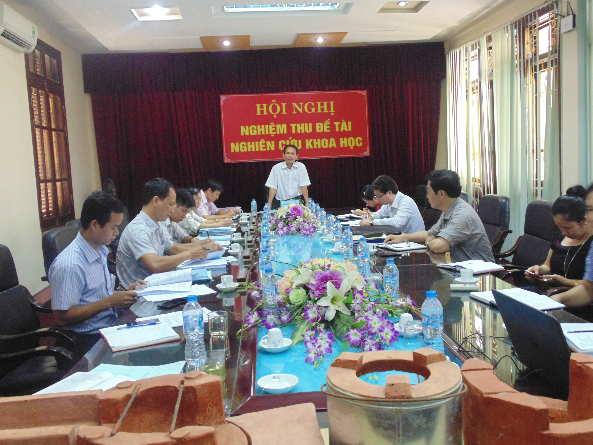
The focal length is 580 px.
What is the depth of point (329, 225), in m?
4.715
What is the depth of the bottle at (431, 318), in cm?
178.8
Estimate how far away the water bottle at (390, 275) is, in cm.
242.2
